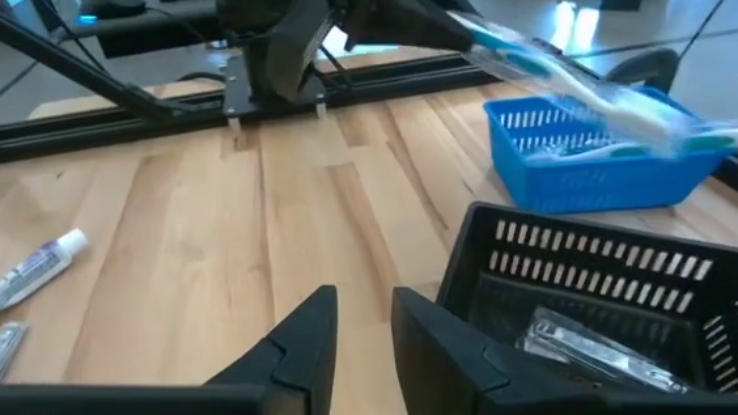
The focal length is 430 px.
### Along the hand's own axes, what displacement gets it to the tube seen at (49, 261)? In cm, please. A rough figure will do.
23 centimeters left, then 8 centimeters down, then 21 centimeters forward

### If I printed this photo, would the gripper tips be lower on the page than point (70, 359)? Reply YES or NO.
NO

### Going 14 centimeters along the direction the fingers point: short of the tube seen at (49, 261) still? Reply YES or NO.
YES

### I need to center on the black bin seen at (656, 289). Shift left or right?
Right

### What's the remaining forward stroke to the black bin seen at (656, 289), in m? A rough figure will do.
0.13 meters

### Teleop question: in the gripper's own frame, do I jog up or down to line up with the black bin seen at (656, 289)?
Down

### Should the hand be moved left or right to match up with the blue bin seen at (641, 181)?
Right

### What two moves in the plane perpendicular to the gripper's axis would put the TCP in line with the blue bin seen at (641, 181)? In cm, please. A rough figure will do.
23 centimeters right, then 2 centimeters down

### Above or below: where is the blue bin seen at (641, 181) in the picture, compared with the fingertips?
Above

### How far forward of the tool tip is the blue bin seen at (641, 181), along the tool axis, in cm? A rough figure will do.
22 centimeters

